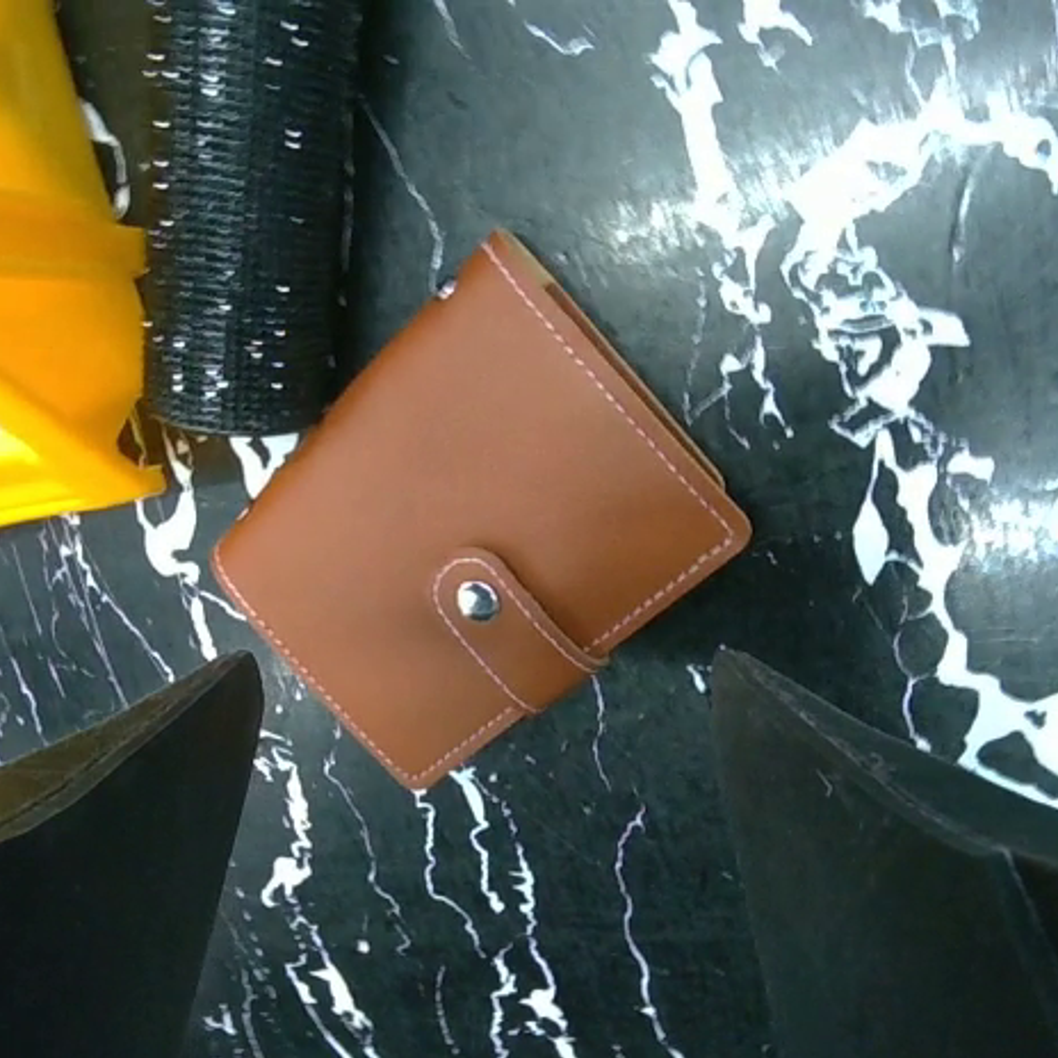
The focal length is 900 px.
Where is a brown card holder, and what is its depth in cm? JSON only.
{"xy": [498, 502], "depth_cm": 18.5}
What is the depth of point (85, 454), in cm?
18.8
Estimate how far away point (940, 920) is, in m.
0.073
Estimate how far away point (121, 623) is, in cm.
25.5
